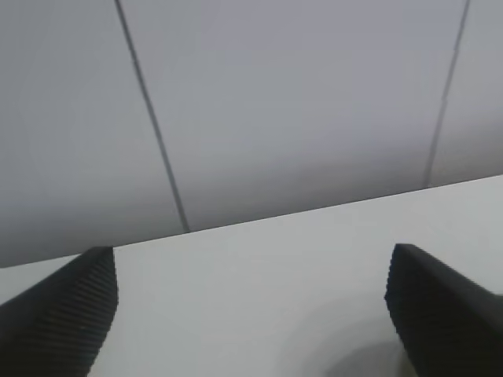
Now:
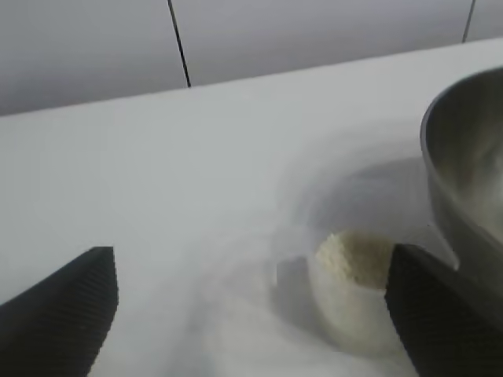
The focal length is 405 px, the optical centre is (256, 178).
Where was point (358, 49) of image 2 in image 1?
[349, 188]
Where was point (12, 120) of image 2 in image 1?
hidden
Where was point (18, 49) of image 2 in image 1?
[41, 208]
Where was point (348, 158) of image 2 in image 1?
[344, 349]
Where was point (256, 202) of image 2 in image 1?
out of view
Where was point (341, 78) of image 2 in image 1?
[335, 245]
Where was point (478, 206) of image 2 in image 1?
out of view
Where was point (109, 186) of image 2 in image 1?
out of view
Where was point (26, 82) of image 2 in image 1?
[45, 231]
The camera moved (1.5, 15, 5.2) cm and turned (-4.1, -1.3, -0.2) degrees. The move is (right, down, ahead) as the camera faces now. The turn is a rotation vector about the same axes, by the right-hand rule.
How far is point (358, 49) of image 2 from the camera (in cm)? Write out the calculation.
In image 1: (349, 188)
Lens distortion: small
Corrected for the turn = (349, 188) rotated by (4.1, 1.3, 0.2) degrees = (359, 159)
Disparity in y = 159 - 49 = 110 px
Pixels from centre = 159 - 178 = -19 px
Depth = (focal length · move down - pixels from centre · move ahead) / disparity = (405 · 15 - (-19) · 5.2) / 110 = (6075 - (-98.8)) / 110 = 6173.8 / 110 = 56.1 cm
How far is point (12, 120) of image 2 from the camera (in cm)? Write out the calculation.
In image 1: hidden, so can't triangulate
Estimated depth ≈ 42.3 cm
